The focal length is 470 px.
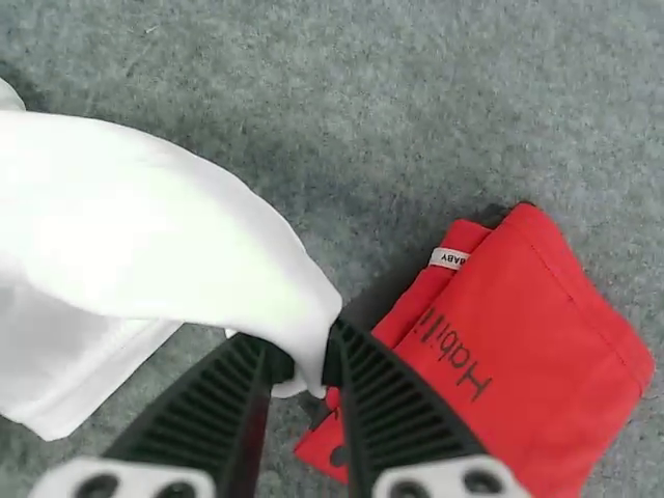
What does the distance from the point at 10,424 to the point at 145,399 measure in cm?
6.2

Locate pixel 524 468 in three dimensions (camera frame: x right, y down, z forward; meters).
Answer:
(0.100, 0.120, 0.257)

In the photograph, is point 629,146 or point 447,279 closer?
point 447,279

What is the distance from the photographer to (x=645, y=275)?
1.111 ft

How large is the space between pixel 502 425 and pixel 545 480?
0.038 meters

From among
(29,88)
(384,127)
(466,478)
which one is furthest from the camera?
(384,127)

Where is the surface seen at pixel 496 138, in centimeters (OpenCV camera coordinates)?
(10.3, -7.4, 31.3)

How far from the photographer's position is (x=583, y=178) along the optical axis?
0.330 m

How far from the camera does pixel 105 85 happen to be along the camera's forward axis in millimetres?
249

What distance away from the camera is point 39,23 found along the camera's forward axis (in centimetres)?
24.3

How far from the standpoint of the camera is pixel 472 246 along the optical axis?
9.85 inches

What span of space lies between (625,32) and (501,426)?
0.302 metres

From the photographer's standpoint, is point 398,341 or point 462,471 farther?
point 398,341

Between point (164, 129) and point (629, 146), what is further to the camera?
point (629, 146)

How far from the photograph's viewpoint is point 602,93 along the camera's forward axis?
0.340 meters

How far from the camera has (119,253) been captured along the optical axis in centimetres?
12.8

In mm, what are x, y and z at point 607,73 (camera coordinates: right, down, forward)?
(193, -129, 342)

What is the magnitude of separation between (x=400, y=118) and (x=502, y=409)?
0.596 ft

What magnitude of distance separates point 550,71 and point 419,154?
12.1 centimetres

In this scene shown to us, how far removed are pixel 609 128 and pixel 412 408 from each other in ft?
1.070

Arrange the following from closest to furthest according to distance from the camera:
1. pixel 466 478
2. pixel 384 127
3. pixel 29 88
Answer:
pixel 466 478 → pixel 29 88 → pixel 384 127

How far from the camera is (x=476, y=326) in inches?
9.91

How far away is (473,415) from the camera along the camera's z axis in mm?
256
